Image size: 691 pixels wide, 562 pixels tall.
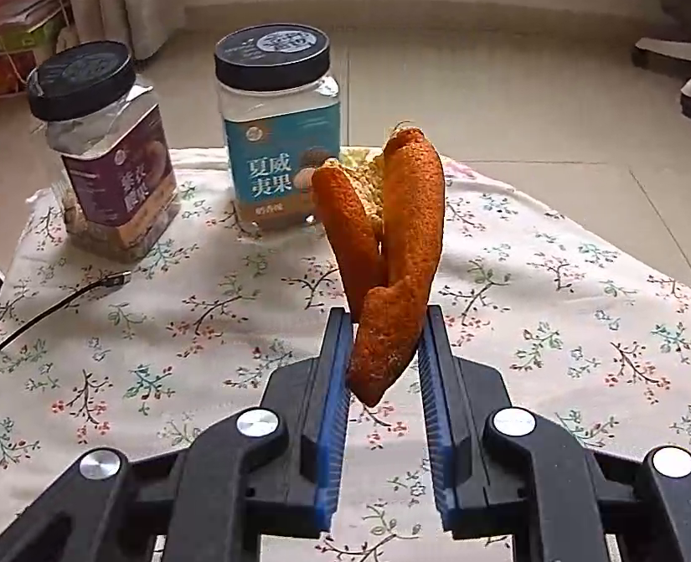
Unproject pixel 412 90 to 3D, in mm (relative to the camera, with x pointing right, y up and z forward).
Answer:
(161, 463, 1191)

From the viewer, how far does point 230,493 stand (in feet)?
0.213

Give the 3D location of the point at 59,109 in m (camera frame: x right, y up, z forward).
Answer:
(-0.208, 0.114, 0.316)

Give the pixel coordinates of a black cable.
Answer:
(75, 295)

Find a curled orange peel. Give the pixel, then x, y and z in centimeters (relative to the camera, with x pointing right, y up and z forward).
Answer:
(393, 256), at (1.1, 0.6, 12.3)

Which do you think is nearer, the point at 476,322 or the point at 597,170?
the point at 476,322

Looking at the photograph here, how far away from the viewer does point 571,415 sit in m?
0.322

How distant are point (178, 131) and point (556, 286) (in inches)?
37.04

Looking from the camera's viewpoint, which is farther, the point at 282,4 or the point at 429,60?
the point at 282,4

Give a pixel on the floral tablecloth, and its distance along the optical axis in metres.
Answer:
(196, 357), 0.366 metres

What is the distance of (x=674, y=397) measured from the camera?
0.319 meters

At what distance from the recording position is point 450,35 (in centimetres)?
143.3

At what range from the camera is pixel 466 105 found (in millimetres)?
1131

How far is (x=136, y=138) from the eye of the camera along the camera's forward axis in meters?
0.374

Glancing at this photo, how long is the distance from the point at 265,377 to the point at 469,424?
0.289m

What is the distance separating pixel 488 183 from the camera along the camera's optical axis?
510mm

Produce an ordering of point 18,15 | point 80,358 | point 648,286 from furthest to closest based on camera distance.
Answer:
point 18,15 > point 648,286 > point 80,358

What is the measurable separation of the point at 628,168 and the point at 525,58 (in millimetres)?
561

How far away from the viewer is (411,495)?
29.6 cm

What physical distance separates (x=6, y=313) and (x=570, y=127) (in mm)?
1127
